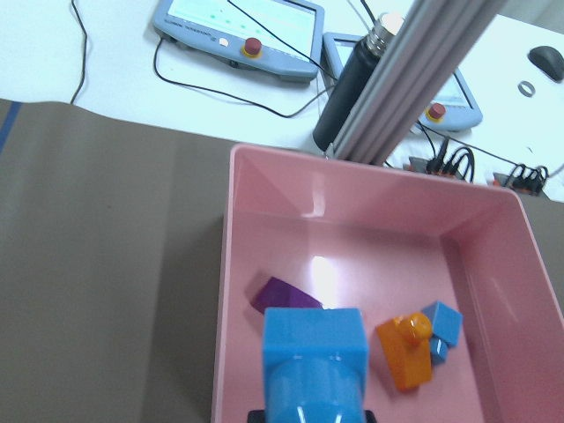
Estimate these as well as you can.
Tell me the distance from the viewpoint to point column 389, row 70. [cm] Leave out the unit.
40

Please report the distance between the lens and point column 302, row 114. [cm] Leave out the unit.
73

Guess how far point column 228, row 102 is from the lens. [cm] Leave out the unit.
70

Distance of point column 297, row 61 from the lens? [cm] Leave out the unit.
75

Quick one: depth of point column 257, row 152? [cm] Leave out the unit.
39

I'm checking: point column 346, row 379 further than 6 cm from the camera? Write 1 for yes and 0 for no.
1

